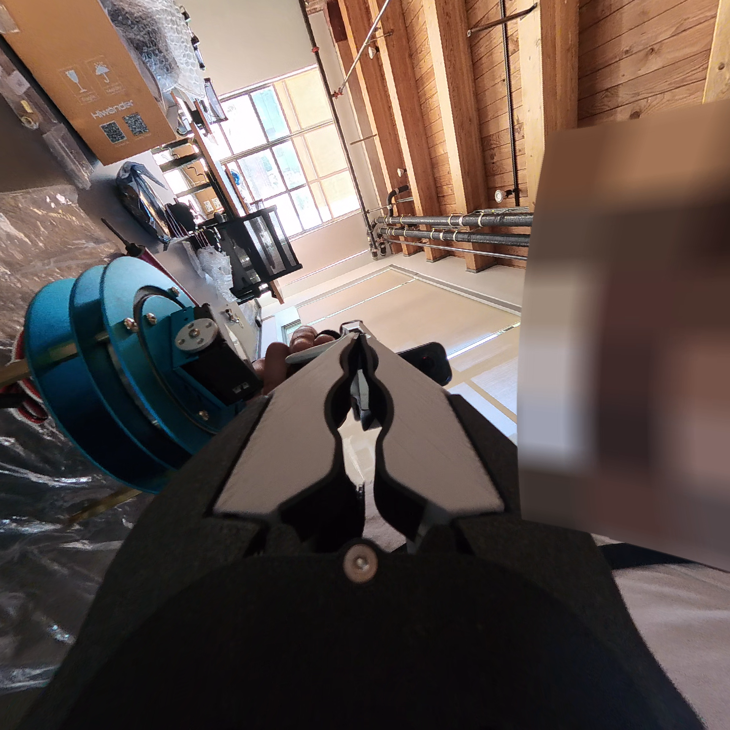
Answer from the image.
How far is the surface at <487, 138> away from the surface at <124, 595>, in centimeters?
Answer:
436.2 cm
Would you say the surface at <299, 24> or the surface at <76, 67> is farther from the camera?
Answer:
The surface at <299, 24>
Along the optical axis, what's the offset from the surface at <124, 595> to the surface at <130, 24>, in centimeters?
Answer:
37.0 cm
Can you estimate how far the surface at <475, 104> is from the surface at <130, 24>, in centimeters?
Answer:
396.1 cm
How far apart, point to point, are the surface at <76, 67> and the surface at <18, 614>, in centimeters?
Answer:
43.4 cm
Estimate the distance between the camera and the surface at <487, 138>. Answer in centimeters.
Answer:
334.3 cm
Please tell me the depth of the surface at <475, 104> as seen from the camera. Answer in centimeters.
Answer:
326.7 cm
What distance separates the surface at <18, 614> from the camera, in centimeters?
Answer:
11.3 cm
